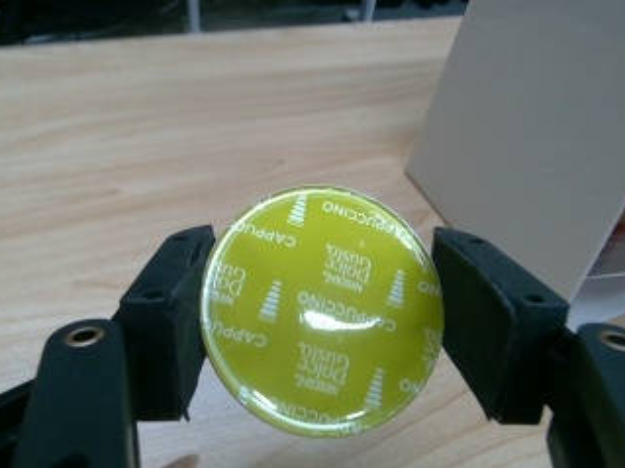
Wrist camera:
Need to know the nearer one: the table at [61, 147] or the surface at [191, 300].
surface at [191, 300]
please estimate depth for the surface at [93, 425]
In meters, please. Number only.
0.048
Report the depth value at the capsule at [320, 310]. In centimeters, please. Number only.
8.6
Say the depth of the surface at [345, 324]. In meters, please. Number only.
0.086
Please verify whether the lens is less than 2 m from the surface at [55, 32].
yes
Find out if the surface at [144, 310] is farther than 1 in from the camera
yes
